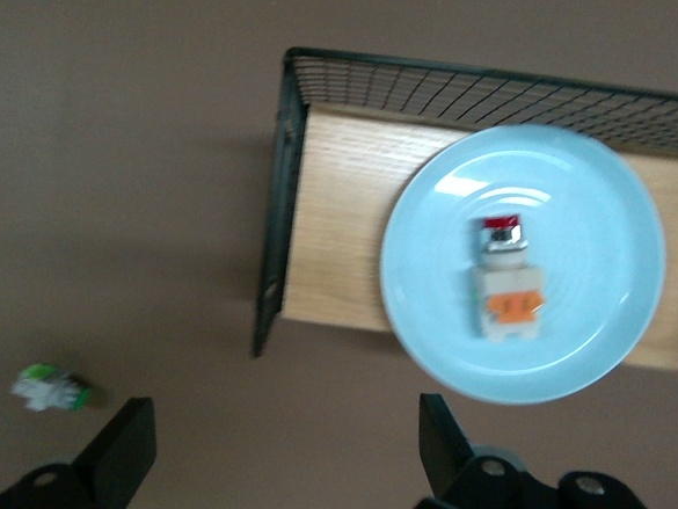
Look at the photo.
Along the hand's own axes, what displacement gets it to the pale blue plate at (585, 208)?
right 0.184m, up 0.069m, forward 0.133m

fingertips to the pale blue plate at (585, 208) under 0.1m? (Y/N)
N

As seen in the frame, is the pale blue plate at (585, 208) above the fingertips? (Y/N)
Y

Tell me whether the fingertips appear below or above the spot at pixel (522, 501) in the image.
above

